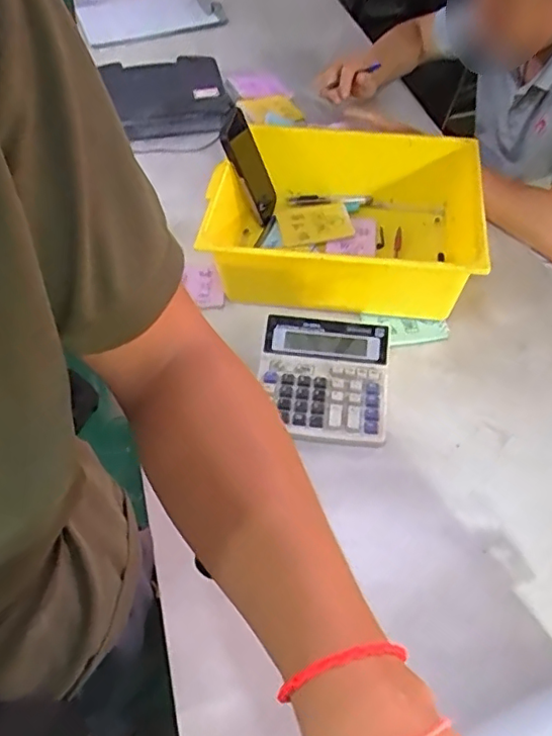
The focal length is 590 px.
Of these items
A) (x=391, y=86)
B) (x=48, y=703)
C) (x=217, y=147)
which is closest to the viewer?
(x=48, y=703)

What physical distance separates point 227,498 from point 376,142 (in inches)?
28.88

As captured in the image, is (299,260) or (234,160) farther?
(234,160)

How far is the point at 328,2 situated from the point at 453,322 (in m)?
1.002

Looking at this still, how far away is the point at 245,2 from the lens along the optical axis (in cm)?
154.7

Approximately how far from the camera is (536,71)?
1.046 metres

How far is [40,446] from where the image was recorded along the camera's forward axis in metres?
0.333

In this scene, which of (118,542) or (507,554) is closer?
(118,542)

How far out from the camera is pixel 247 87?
1.064m

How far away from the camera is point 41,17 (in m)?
0.237

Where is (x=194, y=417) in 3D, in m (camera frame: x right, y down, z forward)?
(-0.044, 0.026, 0.318)

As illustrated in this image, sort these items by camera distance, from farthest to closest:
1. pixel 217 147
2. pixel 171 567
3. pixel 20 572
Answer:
pixel 217 147
pixel 171 567
pixel 20 572

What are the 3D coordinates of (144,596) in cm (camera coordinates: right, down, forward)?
(-13.0, 22.5, 58.0)

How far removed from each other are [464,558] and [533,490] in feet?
0.368

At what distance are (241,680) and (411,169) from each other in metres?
0.703

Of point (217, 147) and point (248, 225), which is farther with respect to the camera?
point (217, 147)

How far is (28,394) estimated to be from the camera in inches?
11.97

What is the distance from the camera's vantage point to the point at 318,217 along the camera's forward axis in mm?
903

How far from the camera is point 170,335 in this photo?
33.9 centimetres

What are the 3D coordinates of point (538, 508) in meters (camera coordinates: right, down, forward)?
(0.283, 0.151, 0.637)

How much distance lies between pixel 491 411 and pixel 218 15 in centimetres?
116.0

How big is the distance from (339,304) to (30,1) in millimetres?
599

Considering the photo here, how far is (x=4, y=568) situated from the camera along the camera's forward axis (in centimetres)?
36.2
